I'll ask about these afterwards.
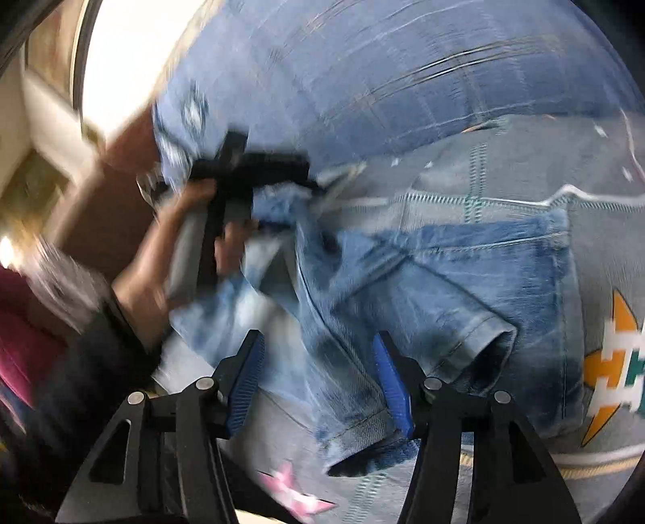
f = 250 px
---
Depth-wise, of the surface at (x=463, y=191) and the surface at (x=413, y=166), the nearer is the surface at (x=463, y=191).
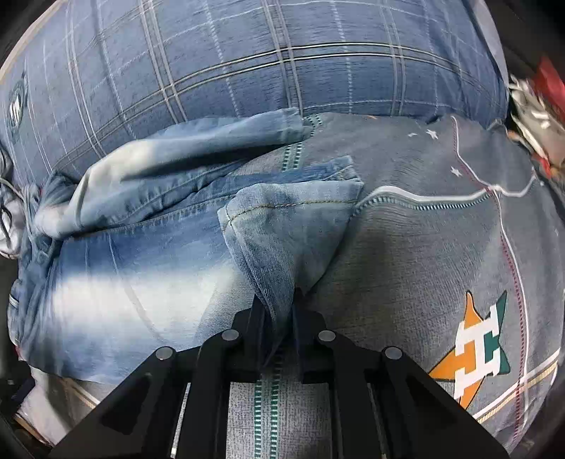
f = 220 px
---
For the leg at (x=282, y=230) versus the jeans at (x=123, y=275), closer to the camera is the leg.
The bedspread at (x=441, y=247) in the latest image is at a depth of 13 cm.
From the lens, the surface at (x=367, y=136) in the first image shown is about 37 cm away.
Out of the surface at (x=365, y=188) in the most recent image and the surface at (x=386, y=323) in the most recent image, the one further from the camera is the surface at (x=365, y=188) in the most recent image.
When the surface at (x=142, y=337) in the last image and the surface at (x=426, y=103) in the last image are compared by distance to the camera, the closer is the surface at (x=142, y=337) in the last image.
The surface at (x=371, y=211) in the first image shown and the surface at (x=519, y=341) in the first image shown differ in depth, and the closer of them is the surface at (x=519, y=341) in the first image shown.
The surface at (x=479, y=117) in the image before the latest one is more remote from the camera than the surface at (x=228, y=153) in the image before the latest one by 5 cm.
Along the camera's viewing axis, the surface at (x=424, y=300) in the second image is 11 cm out.
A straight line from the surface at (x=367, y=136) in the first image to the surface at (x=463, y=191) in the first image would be 22 cm long.
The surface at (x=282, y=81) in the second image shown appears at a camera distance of 24 cm.
